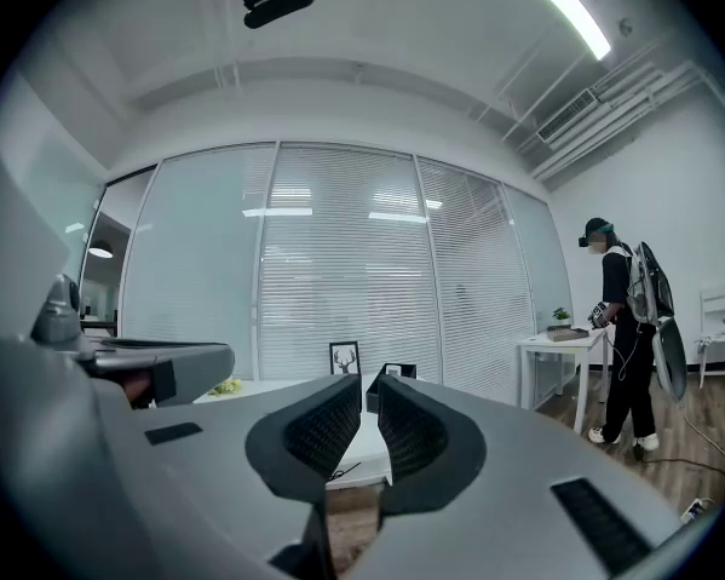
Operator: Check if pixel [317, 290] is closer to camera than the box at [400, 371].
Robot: No.
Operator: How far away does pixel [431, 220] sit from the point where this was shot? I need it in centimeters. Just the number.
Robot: 124.2
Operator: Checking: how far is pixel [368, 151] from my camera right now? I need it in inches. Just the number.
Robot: 49.4
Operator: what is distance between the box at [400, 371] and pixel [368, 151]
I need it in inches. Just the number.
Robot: 60.4
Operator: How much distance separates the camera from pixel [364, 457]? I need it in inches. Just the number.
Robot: 15.7
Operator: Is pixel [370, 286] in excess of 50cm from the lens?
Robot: Yes.
